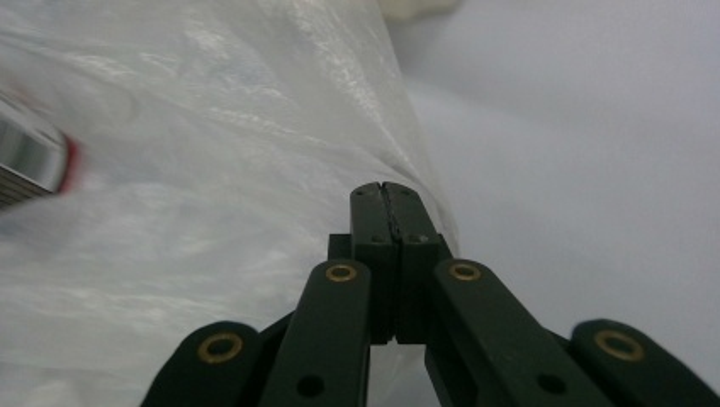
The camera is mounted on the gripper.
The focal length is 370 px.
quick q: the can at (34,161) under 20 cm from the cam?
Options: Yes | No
Yes
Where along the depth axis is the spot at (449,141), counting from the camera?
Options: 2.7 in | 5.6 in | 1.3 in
5.6 in
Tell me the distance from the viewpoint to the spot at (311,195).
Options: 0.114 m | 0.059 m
0.114 m
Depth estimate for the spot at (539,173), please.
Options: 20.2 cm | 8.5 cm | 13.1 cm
13.1 cm
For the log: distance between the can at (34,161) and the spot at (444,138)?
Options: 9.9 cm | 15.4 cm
15.4 cm
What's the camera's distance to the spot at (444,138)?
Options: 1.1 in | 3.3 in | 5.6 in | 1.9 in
5.6 in
